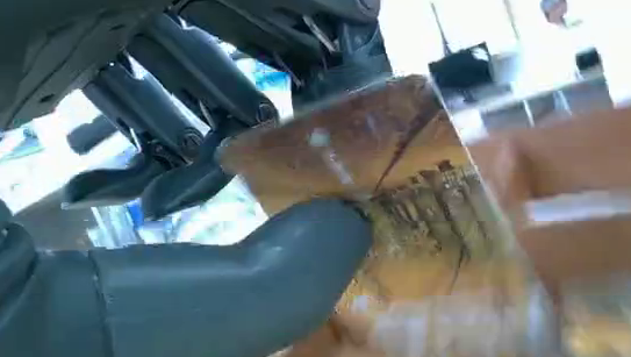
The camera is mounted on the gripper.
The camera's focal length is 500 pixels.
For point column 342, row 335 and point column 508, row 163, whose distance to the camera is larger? point column 342, row 335
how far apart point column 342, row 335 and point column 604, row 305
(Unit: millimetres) 143 millimetres
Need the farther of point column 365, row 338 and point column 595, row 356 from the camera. point column 365, row 338
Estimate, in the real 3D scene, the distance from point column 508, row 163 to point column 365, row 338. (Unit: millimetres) 116 millimetres
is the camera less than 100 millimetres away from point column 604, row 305 no
